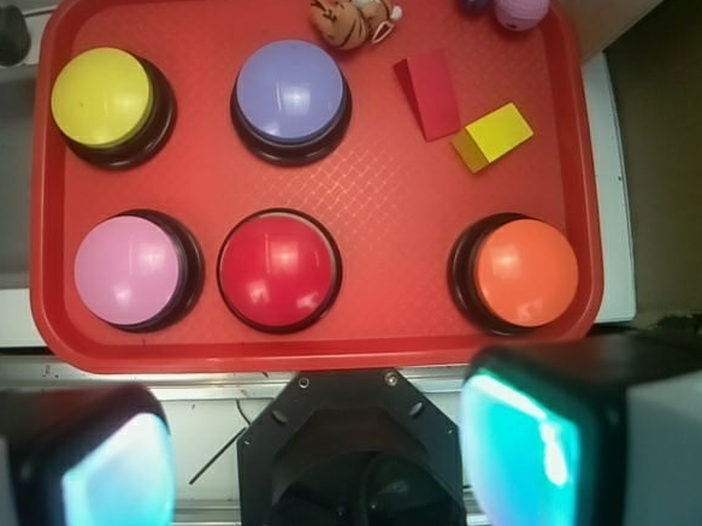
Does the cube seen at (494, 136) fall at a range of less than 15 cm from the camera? No
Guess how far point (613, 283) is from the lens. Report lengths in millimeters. That's 316 mm.
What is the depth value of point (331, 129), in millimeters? Maybe 274 mm.
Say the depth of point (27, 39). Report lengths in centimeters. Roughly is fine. It's roughly 28 cm from the lens.
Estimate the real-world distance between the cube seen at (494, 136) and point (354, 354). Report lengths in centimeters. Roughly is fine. Roughly 18 cm.
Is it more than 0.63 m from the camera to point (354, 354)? No
